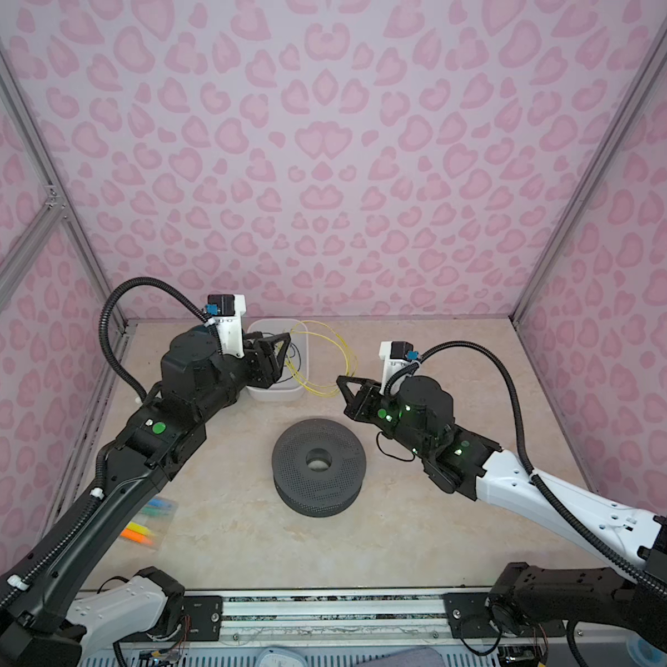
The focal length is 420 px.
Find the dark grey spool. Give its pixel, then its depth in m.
(332, 491), 0.833 m
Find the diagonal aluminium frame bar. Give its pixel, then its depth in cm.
(30, 234), 84.7 cm
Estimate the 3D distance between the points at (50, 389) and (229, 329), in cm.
59.9
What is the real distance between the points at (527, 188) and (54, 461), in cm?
126.1
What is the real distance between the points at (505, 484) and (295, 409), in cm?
58.5
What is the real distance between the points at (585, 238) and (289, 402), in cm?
81.2
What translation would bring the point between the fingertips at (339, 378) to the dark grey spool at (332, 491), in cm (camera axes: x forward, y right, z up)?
7.7, -0.7, -23.0
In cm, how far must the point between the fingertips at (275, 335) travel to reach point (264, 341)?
9.1
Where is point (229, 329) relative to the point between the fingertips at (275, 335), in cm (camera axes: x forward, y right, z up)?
-9.1, -6.0, 0.4
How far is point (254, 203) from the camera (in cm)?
99.1
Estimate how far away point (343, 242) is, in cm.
107.8
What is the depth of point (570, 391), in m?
1.049
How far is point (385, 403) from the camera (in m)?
0.659
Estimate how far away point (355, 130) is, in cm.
87.7
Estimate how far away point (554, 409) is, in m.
1.081
